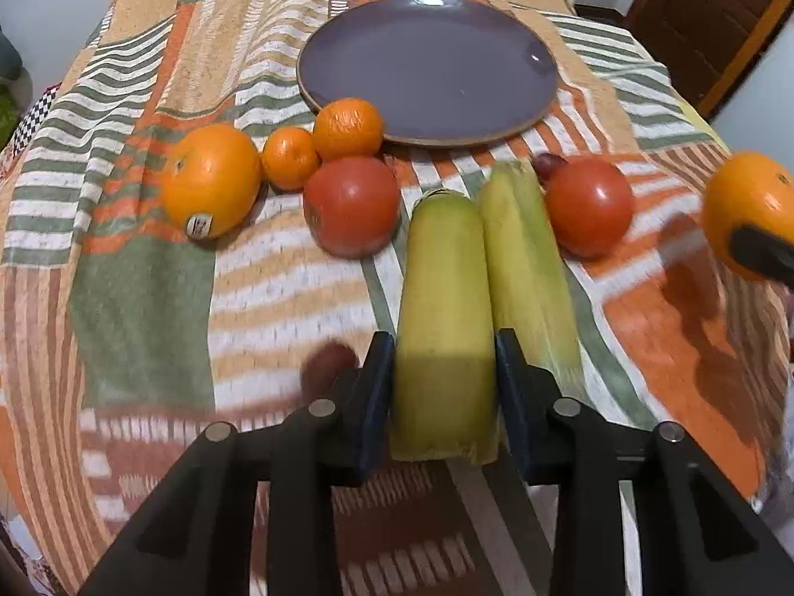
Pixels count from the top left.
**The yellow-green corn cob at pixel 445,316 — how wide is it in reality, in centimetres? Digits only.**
3.2

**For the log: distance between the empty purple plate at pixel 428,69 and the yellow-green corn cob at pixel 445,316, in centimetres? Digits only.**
20.2

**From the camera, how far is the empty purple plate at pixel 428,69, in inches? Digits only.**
9.4

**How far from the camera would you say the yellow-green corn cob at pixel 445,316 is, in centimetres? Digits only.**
11.0

